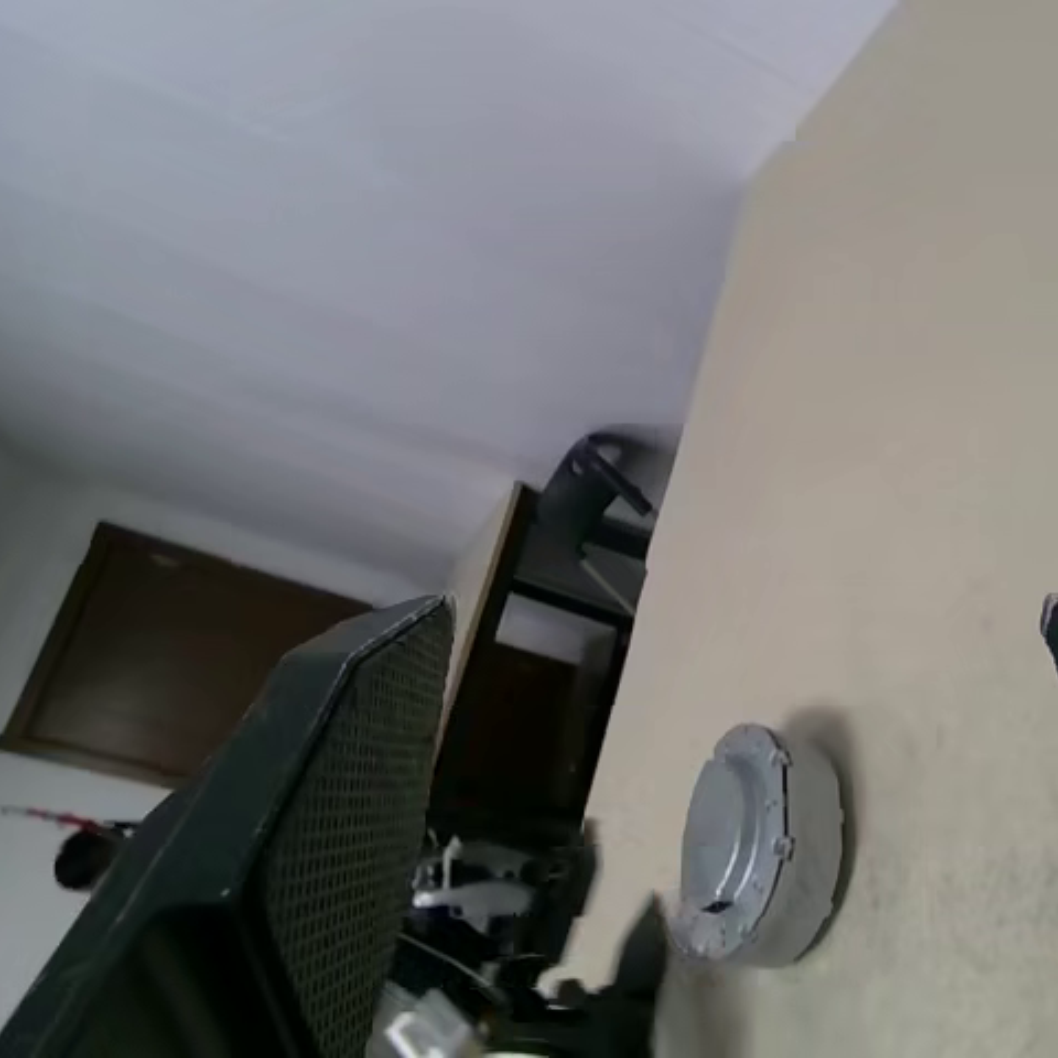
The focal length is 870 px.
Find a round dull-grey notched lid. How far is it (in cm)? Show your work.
Pixel: (765, 810)
Edges: (744, 962), (778, 738)
Size in the image = sqrt((778 - 744)**2 + (962 - 738)**2) = 227 px
Actual size ~ 8.2 cm
Depth = focal length * actual size / size in the image = 870 * 8.2 / 227 = 31.4 cm
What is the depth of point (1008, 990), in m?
0.231
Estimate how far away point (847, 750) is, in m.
0.351
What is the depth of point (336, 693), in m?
0.070
